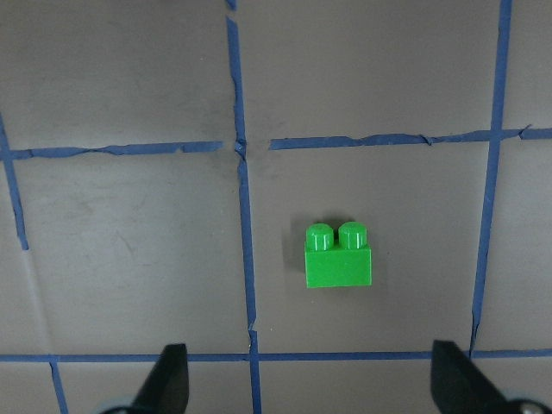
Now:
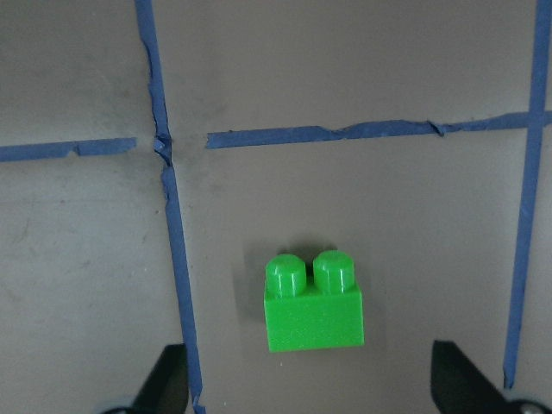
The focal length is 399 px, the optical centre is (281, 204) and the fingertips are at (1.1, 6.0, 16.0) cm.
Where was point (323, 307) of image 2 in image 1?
[344, 258]
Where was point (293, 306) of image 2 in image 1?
[324, 256]
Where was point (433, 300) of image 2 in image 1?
[422, 259]
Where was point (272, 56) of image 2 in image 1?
[317, 89]
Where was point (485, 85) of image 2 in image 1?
[460, 111]
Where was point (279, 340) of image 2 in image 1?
[314, 279]
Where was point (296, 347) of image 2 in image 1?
[325, 284]
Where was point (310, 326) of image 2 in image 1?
[335, 270]
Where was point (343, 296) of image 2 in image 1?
[358, 251]
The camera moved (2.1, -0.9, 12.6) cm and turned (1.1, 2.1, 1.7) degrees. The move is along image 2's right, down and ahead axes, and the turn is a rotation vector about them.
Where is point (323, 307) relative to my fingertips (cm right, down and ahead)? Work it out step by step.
Same point in image 1: (344, 258)
Lens distortion: small
Without the rotation = (344, 258) rotated by (-1.1, -2.1, -1.7) degrees = (331, 264)
Parallax in y = 264 − 307 = -43 px
Pixels from centre = 264 − 204 = 60 px
Depth = (focal length × move down − pixels from centre × move ahead) / parallax = (399 × (-0.9) − 60 × 12.6) / (-43) = (-359.1 − 756) / (-43) = -1115.1 / (-43) = 25.9 cm
Right of the camera = (x − centre x) × depth / focal length = (323 − 281) × 25.9 / 399 = 2.7 cm
Down from the camera = (y − centre y) × depth / focal length = (307 − 204) × 25.9 / 399 = 6.7 cm
Offset = (right, down, depth) − fingertips = (2.7, 6.7, 25.9) − (1.1, 6.0, 16.0) = (1.6, 0.7, 9.9) cm
Would the fingertips close on that exact spot? no
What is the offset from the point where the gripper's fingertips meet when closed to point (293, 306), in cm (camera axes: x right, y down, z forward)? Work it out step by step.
Same point in image 1: (324, 256)
Lens distortion: small
Without the rotation = (324, 256) rotated by (-1.1, -2.1, -1.7) degrees = (311, 263)
Parallax in y = 263 − 306 = -43 px
Pixels from centre = 263 − 204 = 59 px
Depth = (focal length × move down − pixels from centre × move ahead) / parallax = (399 × (-0.9) − 59 × 12.6) / (-43) = (-359.1 − 743.4) / (-43) = -1102.5 / (-43) = 25.6 cm
Right of the camera = (x − centre x) × depth / focal length = (293 − 281) × 25.6 / 399 = 0.8 cm
Down from the camera = (y − centre y) × depth / focal length = (306 − 204) × 25.6 / 399 = 6.5 cm
Offset = (right, down, depth) − fingertips = (0.8, 6.5, 25.6) − (1.1, 6.0, 16.0) = (-0.3, 0.5, 9.6) cm
Would the fingertips close on that exact spot? no
